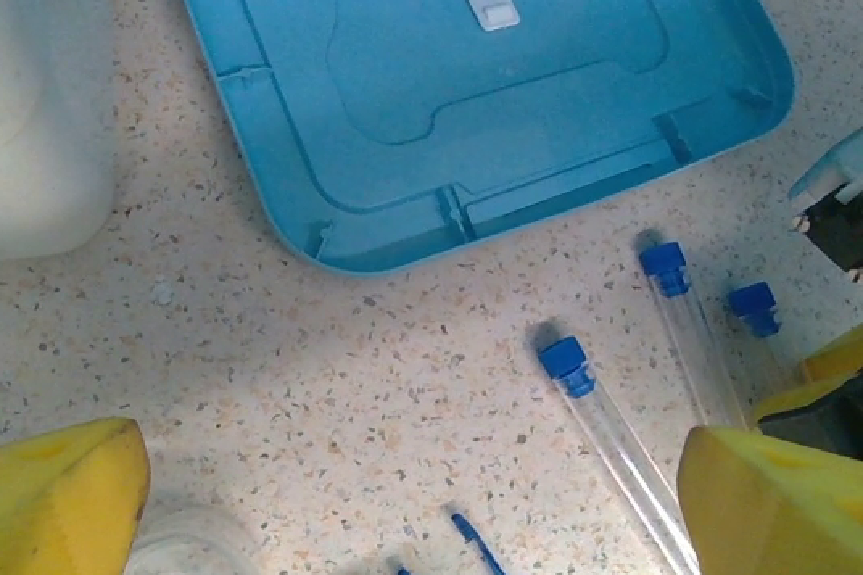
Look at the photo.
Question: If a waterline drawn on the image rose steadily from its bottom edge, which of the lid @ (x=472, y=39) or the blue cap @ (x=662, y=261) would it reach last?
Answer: the lid

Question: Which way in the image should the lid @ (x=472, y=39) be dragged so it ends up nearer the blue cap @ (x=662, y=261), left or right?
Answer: right

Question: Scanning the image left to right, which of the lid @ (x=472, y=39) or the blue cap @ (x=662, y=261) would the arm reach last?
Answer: the blue cap

